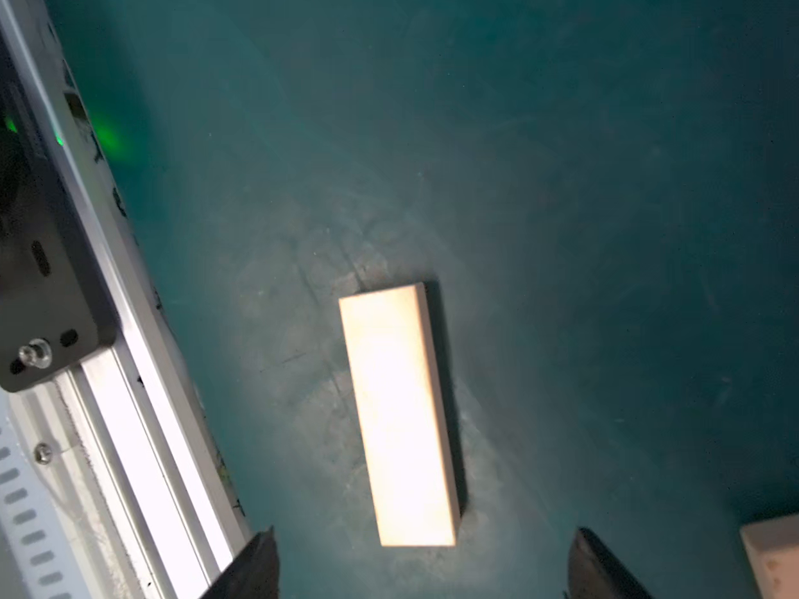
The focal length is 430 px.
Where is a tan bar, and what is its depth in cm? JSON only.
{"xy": [386, 320], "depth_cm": 15.9}
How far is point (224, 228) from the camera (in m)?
0.18
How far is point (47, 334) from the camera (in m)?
0.19
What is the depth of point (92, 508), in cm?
21.0
